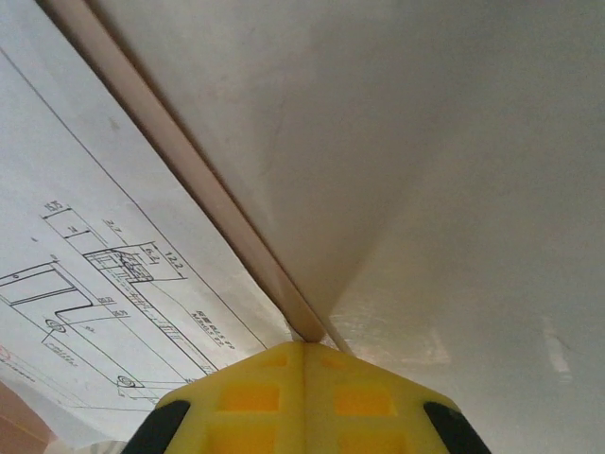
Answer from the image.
camera range to the spot at pixel <16, 220>: 4 inches
the spot at pixel <43, 224> depth estimate: 3 inches
camera range to the spot at pixel <22, 170>: 3 inches
distance between the spot at pixel <22, 170> and the spot at pixel <450, 290>: 4 inches
